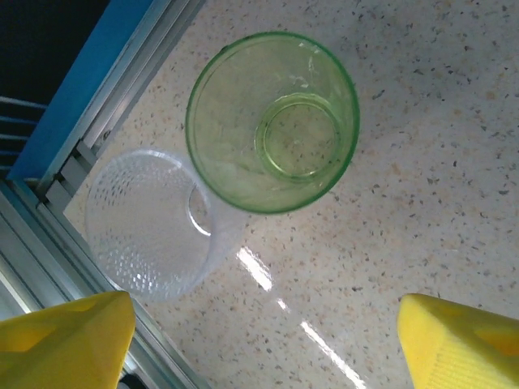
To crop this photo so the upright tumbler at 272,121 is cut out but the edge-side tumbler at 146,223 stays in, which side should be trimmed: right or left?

right

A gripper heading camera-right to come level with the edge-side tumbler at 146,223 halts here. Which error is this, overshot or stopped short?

overshot

